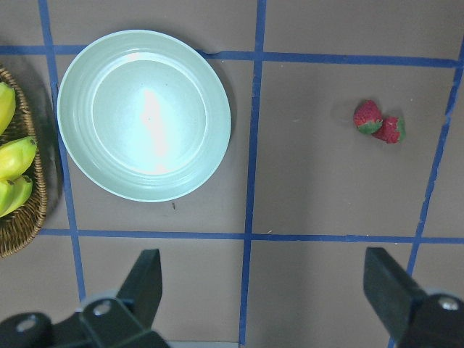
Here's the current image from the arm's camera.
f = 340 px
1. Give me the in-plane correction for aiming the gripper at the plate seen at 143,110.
left by 0.128 m; up by 0.061 m
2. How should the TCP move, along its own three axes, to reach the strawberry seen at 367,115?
right by 0.132 m; up by 0.055 m; forward by 0.249 m
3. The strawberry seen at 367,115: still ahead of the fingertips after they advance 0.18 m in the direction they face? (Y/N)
Y
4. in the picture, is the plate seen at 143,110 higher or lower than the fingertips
higher
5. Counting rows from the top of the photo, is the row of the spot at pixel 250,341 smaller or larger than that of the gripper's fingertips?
larger
